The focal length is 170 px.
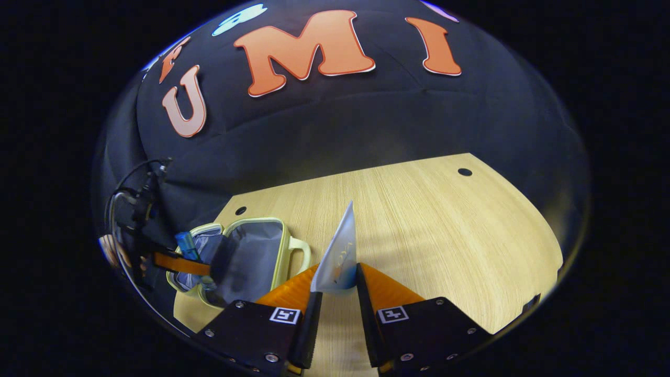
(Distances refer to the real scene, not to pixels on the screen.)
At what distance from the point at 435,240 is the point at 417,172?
1.028ft

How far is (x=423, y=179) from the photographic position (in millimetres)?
501

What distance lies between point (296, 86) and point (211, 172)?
0.517m

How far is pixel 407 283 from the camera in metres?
0.255

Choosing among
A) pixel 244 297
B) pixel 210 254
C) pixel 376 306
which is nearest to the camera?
pixel 376 306

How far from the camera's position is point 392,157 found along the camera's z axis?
22.64 inches

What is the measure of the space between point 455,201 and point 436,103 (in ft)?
1.165

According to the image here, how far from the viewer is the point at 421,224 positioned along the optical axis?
14.38 inches

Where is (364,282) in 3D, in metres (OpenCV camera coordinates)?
(0.021, 0.072, 0.105)

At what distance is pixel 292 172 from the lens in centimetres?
60.3

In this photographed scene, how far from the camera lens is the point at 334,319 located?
8.76 inches

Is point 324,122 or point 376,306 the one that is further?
point 324,122

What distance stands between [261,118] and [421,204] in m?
0.546

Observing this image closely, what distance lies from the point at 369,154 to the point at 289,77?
15.20 inches

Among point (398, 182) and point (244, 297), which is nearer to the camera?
point (244, 297)

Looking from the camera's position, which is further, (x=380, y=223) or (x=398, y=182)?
(x=398, y=182)

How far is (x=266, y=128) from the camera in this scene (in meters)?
0.463

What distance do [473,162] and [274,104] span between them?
2.500ft

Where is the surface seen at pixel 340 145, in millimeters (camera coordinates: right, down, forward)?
(15, -179, 533)

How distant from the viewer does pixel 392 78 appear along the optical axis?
35.5cm

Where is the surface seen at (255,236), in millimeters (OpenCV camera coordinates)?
(-229, 141, 431)

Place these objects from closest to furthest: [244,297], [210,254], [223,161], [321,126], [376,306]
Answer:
[376,306] < [244,297] < [210,254] < [321,126] < [223,161]

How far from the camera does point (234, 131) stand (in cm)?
45.3
